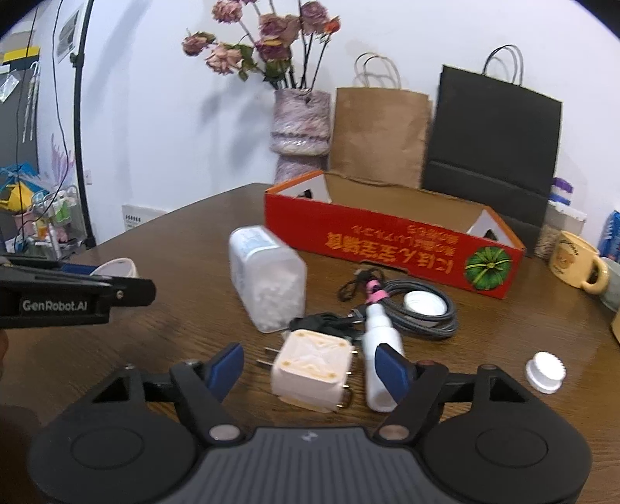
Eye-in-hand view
If the photo were rotated a quarter turn counterclockwise, would the white cap near (545, 371) end up nearer the top or bottom?

top

If a box is put right beside the white cap near (545, 371) on its left-hand side in the picture, is it horizontally closer to the white cube-shaped plug adapter than the white cap near (545, 371) is?

yes

